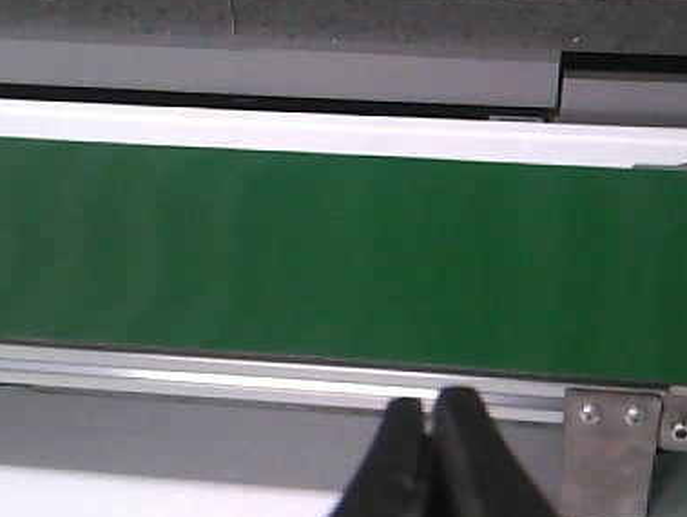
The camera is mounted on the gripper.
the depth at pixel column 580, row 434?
I'd say 0.324m.
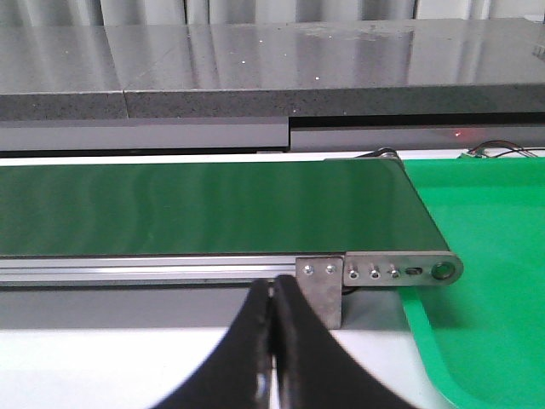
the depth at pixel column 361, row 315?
I'd say 0.337m.
